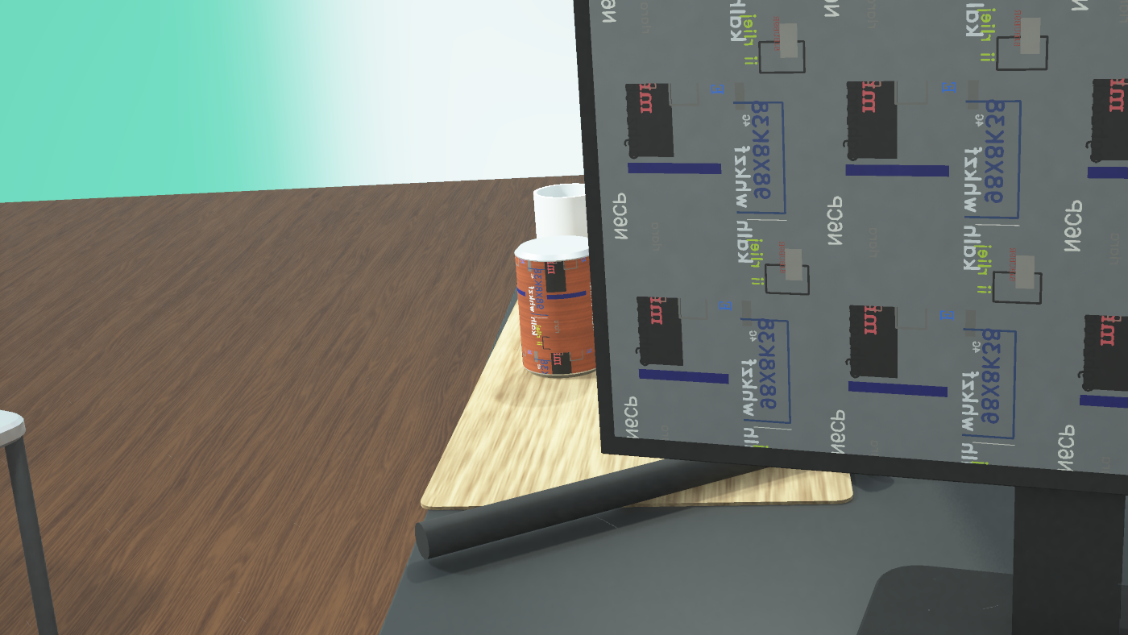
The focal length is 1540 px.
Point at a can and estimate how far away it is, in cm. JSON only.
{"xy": [555, 306], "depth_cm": 130.7}
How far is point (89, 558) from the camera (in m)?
2.88
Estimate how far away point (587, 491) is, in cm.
103.8
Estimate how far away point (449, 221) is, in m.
5.34
